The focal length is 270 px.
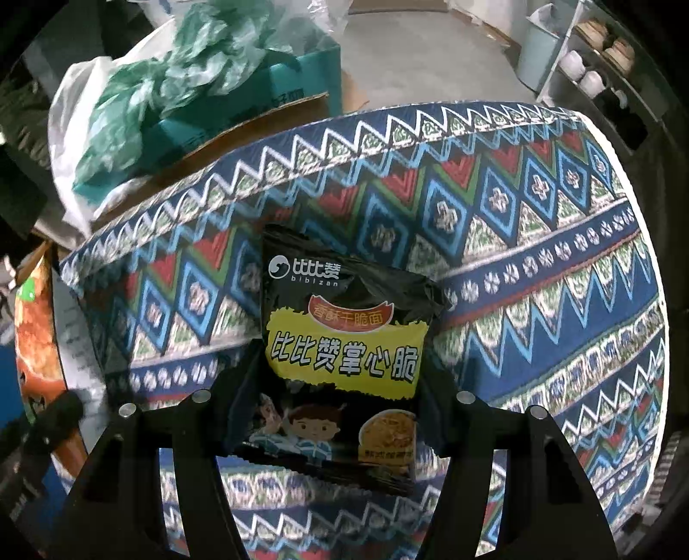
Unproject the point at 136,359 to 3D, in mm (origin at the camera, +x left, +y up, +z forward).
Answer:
(131, -54, 135)

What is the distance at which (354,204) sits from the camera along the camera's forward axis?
0.436ft

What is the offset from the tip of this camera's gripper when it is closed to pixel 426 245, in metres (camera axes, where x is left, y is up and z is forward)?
(-0.047, 0.054, 0.002)

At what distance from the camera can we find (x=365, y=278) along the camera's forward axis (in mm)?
102

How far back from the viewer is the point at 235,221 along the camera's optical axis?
0.133 metres

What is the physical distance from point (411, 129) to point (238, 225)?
109 millimetres

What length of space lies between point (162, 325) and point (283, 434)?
10.2cm

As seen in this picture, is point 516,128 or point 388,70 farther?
point 388,70

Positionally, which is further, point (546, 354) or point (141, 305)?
point (141, 305)

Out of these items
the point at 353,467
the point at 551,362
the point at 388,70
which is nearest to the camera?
the point at 353,467

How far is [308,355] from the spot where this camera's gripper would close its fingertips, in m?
0.035

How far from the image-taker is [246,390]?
8.3 centimetres

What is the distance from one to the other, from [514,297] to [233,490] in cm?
20.1

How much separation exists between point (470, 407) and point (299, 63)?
29.5 centimetres

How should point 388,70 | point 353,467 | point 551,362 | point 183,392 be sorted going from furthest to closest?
point 388,70
point 183,392
point 551,362
point 353,467

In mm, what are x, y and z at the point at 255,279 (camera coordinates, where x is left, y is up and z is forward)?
(41, -1, 135)

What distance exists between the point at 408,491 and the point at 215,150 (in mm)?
330

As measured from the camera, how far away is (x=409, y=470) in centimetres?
8.3

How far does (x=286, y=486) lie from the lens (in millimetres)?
116

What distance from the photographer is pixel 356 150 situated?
0.128 meters

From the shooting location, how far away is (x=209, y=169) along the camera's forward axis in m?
0.133

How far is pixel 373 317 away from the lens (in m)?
0.096

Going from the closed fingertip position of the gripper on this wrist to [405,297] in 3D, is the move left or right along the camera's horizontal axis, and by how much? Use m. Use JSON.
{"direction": "right", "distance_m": 0.026}

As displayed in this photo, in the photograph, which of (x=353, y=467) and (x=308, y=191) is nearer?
(x=353, y=467)

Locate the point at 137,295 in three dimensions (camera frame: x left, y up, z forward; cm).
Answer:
(12.5, -1.1, 13.6)

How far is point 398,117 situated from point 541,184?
0.099 meters

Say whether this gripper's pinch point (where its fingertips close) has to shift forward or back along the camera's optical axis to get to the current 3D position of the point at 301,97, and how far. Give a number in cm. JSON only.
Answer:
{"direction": "forward", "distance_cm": 11.4}
